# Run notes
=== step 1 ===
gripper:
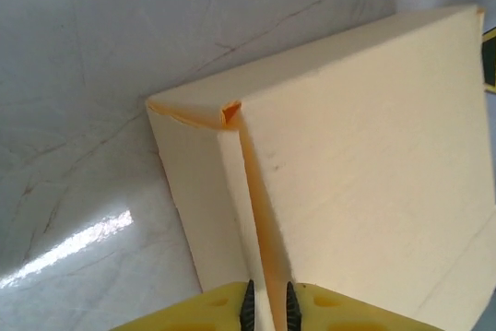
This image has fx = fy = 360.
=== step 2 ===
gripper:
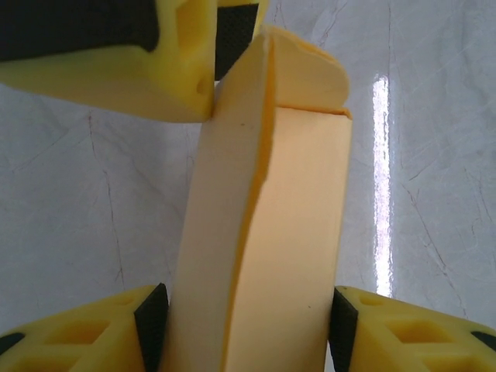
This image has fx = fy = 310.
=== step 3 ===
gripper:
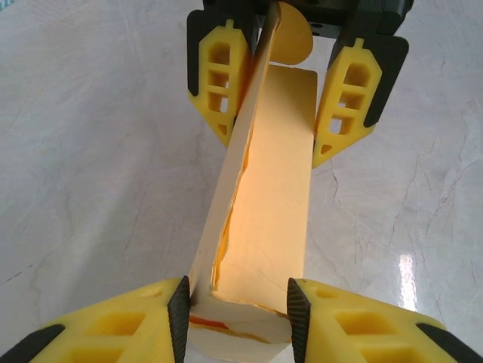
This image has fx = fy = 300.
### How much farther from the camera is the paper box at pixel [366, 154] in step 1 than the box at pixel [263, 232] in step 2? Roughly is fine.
4 cm

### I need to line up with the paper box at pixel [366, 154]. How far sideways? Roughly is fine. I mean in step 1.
right by 3 cm

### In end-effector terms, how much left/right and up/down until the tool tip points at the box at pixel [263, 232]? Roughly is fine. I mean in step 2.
right by 0 cm, then up by 3 cm

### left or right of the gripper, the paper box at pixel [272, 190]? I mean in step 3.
right

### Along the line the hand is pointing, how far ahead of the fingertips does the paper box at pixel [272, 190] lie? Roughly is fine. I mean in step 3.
4 cm

